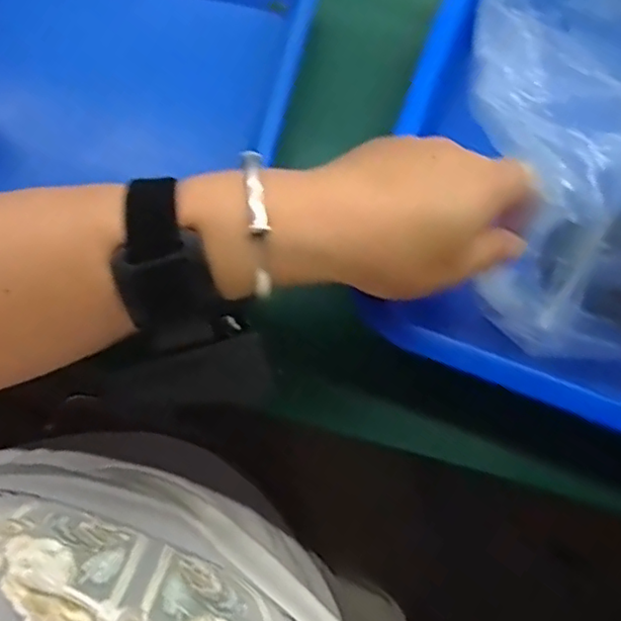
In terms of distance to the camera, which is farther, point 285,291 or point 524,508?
point 524,508

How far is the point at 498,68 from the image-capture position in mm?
338

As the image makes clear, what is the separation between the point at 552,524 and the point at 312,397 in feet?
2.187

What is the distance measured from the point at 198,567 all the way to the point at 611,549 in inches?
29.42

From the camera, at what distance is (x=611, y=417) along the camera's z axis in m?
0.311

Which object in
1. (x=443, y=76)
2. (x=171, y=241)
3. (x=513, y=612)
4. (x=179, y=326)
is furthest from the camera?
(x=513, y=612)

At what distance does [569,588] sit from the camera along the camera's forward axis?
0.865 meters

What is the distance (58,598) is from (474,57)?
0.324 metres

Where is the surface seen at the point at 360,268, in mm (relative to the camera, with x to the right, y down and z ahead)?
(19, -18, 245)

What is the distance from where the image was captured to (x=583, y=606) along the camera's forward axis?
855 millimetres

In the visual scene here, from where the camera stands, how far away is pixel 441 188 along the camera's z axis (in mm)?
245

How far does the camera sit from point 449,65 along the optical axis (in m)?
0.340

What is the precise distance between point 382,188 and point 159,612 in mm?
182

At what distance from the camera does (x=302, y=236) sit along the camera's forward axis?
0.760ft

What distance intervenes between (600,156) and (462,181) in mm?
120

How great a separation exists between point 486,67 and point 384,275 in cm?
16.3

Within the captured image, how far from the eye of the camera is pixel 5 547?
23.5cm

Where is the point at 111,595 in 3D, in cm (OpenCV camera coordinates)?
(-7.5, 10.6, 24.5)

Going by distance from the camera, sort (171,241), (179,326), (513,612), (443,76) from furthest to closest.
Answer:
(513,612) → (443,76) → (179,326) → (171,241)

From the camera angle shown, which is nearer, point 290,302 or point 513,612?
point 290,302

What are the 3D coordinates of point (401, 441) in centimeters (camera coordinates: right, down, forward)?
(5.1, 7.2, 36.5)

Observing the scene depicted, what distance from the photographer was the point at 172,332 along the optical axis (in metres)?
0.255
